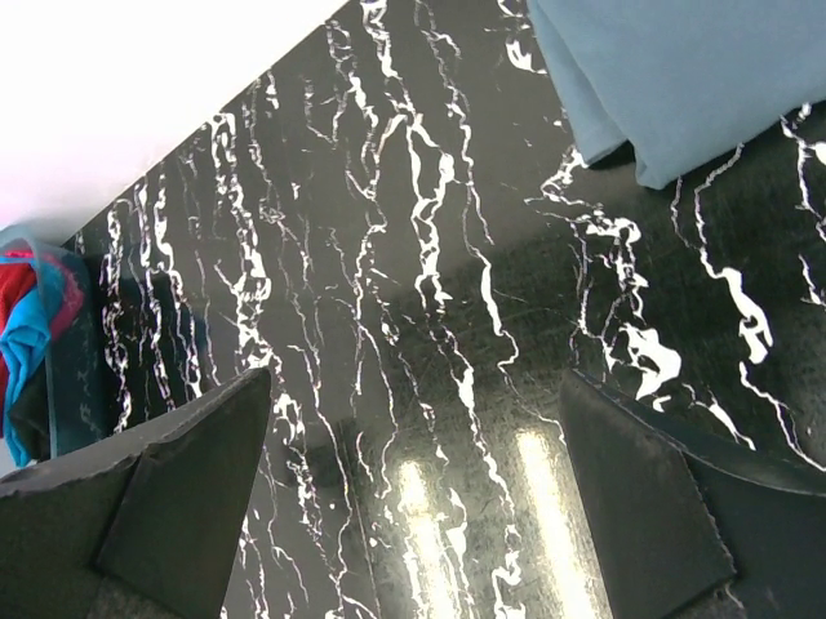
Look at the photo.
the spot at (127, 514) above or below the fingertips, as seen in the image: below
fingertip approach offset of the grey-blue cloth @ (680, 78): 17.8 cm
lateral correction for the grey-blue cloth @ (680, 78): right
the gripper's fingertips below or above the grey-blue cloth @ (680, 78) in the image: below
